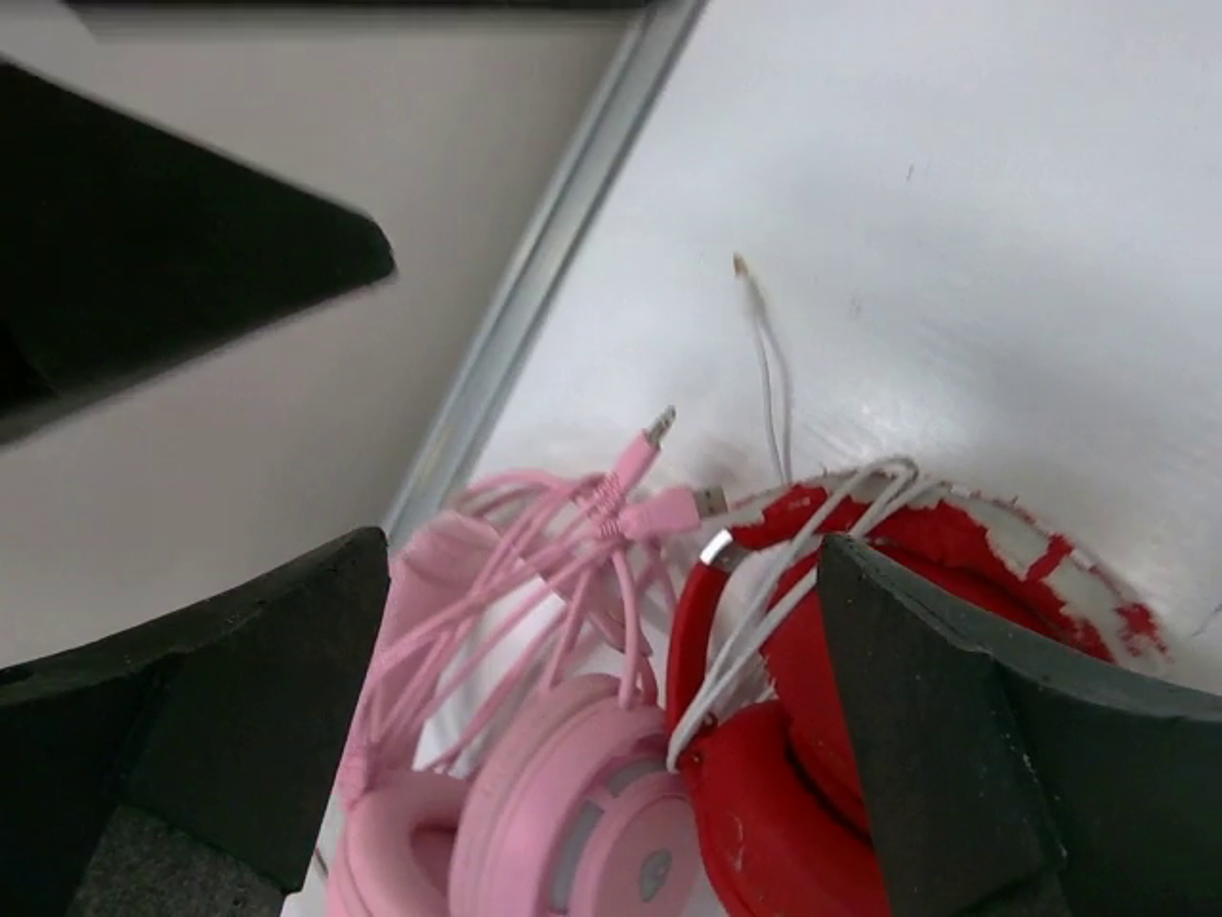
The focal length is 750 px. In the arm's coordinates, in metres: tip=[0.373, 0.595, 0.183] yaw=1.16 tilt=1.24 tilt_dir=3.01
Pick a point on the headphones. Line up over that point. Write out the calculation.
Headphones: pixel (770, 772)
Where the gripper would land: (806, 584)
Error right in the image ≈ -0.013 m
Error up in the image ≈ -0.053 m
Image right, in the arm's axes = (cos(yaw), sin(yaw)) = (cos(1.16), sin(1.16)) = (0.399, 0.917)
Image up, in the arm's axes = (-sin(yaw), cos(yaw)) = (-0.917, 0.399)
Move = error right × image right + error up × image up = -0.013 × (0.399, 0.917) + (-0.053) × (-0.917, 0.399) = (0.043, -0.033) m
Target = tip + move = (0.373, 0.595) + (0.043, -0.033) = (0.416, 0.562) m
Length of the move = √(0.043² + (-0.033)²) = 0.054 m
Lined up already (within 0.02 m)? 0.054 ≥ 0.02, so no
